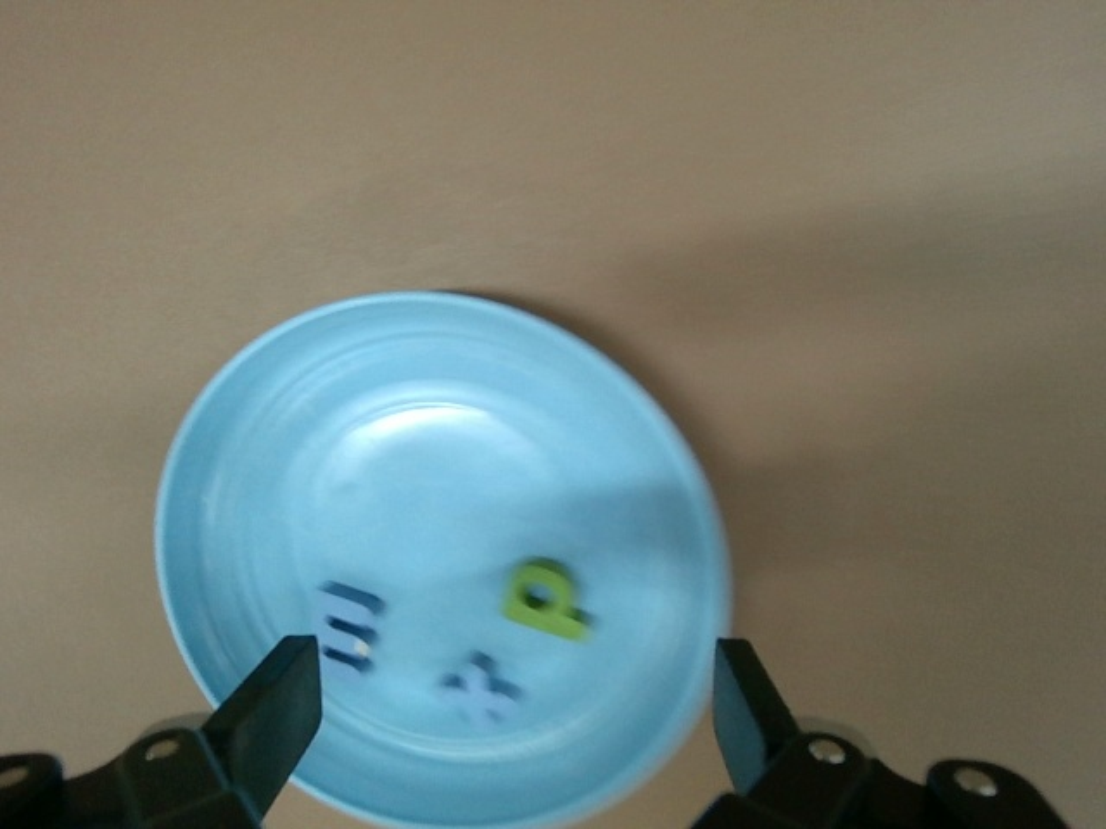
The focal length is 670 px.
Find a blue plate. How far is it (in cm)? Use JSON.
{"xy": [432, 448], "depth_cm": 23.7}
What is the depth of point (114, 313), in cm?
24.9
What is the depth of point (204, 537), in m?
0.245
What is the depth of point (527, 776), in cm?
24.5
